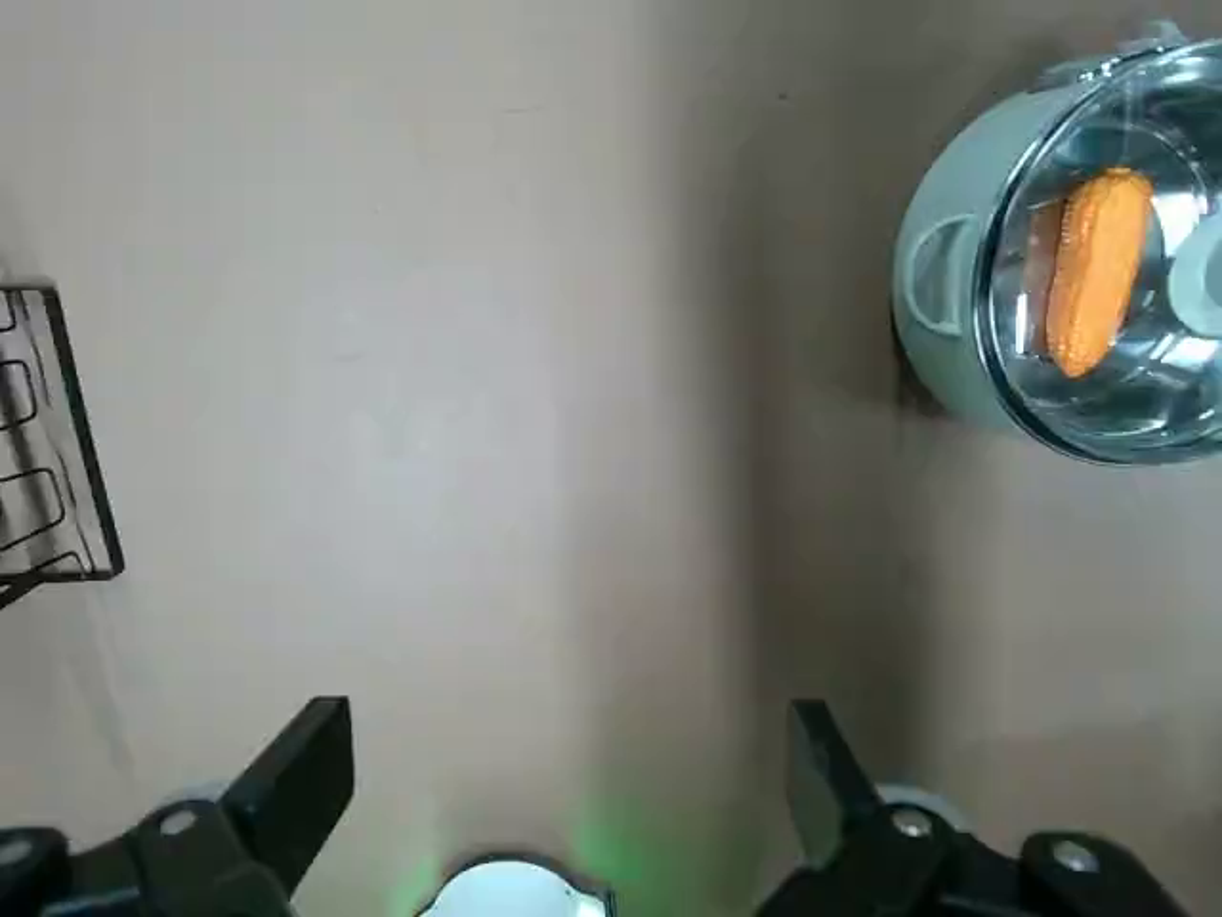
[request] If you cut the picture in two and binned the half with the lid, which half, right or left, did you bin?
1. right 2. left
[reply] 1.
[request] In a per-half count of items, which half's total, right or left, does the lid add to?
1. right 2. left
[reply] 1.
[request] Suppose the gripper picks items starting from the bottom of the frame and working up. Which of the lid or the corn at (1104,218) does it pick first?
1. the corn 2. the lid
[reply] 2.
